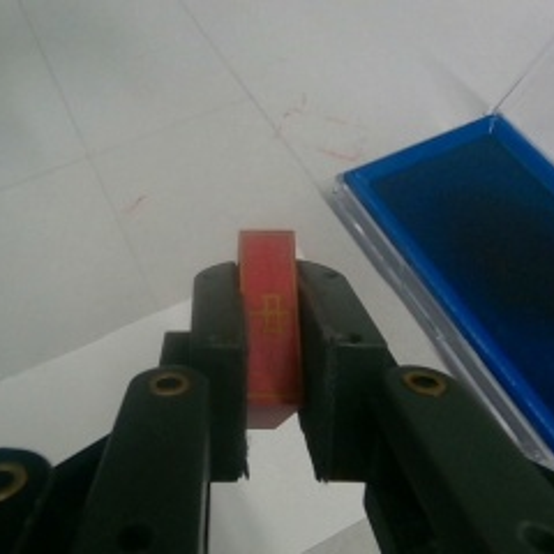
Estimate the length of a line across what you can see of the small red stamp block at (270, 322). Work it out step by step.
Real span ≈ 3.8 cm
Edges: (265, 232), (277, 426)
Apparent span = √((277 − 265)² + (426 − 232)²) = 194 px
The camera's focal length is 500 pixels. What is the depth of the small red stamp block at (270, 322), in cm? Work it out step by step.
Distance = focal length × real span ÷ apparent span = 500 × 3.8 ÷ 194 = 9.8 cm
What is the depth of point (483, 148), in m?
0.223
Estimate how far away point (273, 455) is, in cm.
17.9
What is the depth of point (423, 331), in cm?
19.8
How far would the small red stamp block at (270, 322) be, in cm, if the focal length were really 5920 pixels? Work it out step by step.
Distance = focal length × real span ÷ apparent span = 5920 × 3.8 ÷ 194 = 116.0 cm
